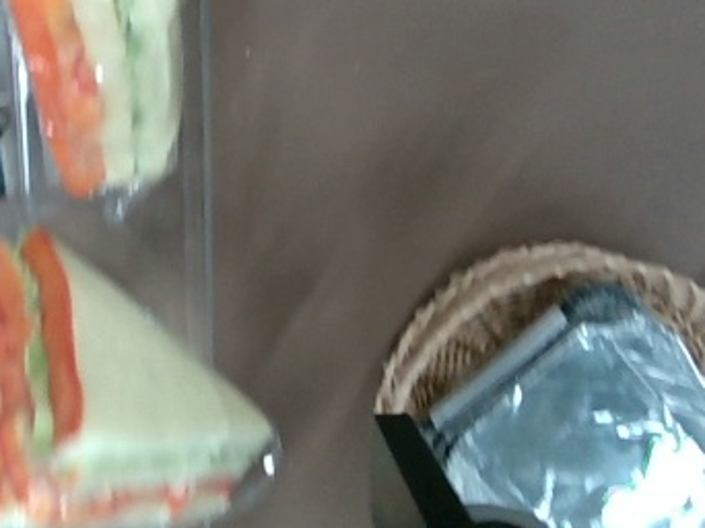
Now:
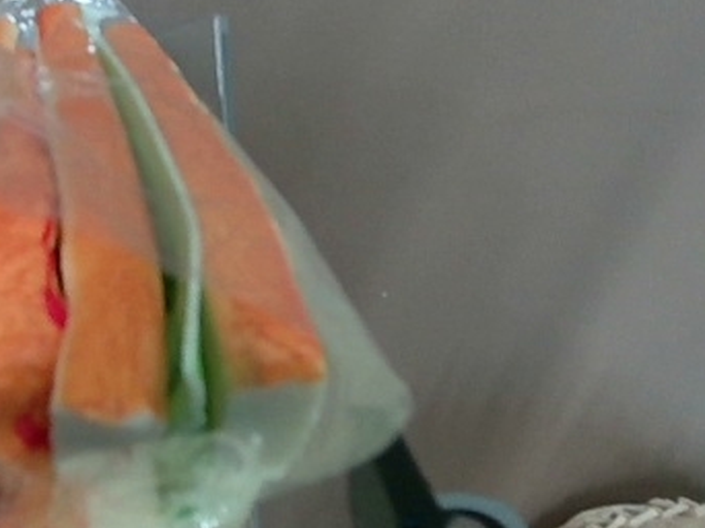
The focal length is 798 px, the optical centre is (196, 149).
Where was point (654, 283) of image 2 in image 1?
[586, 76]
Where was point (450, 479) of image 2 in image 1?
[400, 215]
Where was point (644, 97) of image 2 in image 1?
out of view
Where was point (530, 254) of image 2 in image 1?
[481, 42]
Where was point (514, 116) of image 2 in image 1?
out of view
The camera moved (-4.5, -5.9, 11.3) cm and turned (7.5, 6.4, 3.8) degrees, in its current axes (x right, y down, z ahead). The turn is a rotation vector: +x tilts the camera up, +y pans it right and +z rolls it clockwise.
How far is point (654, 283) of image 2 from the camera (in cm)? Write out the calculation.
Match in image 1: (586, 76)
Lens distortion: small
With the camera's turn undone = (586, 76) rotated by (-7.5, -6.4, -3.8) degrees = (477, 160)
Disparity in x = 477 − 654 = -177 px
Pixels from centre = 477 − 196 = 281 px
Depth = (focal length × move right − pixels from centre × move ahead) ÷ disparity = (798 × (-4.5) − 281 × 11.3) ÷ (-177) = (-3591 − 3175.3) ÷ (-177) = -6766.3 ÷ (-177) = 38.2 cm
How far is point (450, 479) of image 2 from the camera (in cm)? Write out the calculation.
Match in image 1: (400, 215)
Lens distortion: small
With the camera's turn undone = (400, 215) rotated by (-7.5, -6.4, -3.8) degrees = (317, 308)
Disparity in y = 308 − 479 = -171 px
Pixels from centre = 308 − 149 = 159 px
Depth = (focal length × move down − pixels from centre × move ahead) ÷ disparity = (798 × (-5.9) − 159 × 11.3) ÷ (-171) = (-4708.2 − 1796.7) ÷ (-171) = -6504.9 ÷ (-171) = 38.0 cm
